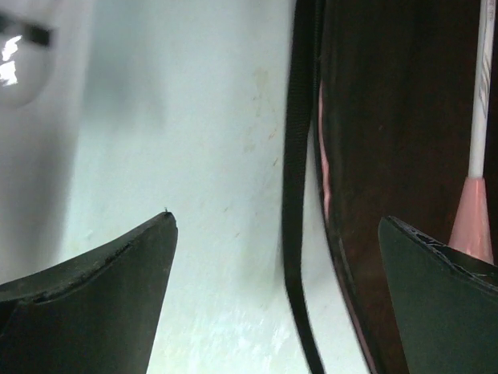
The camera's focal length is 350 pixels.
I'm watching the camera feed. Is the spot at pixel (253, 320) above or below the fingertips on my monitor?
Below.
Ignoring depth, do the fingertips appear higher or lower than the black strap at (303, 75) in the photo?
Lower.
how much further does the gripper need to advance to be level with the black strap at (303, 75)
Around 0.102 metres.
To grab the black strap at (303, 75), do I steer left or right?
Right.
